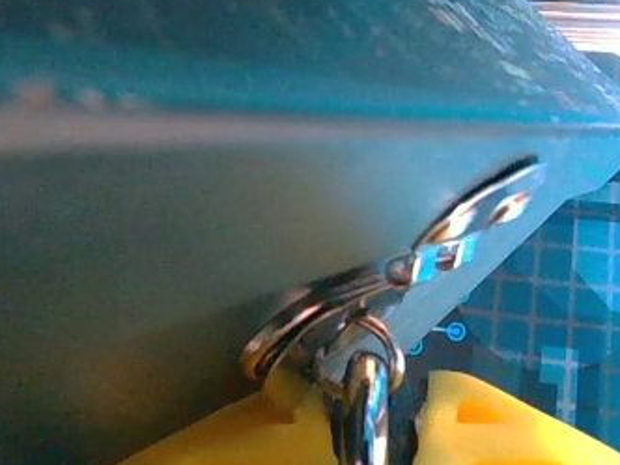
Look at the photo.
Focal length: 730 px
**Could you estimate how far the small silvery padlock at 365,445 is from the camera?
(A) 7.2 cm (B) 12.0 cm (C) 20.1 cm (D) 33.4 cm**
(A)

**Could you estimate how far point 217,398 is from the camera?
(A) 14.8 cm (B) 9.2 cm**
(B)

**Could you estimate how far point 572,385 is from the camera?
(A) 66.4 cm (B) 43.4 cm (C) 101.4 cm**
(A)

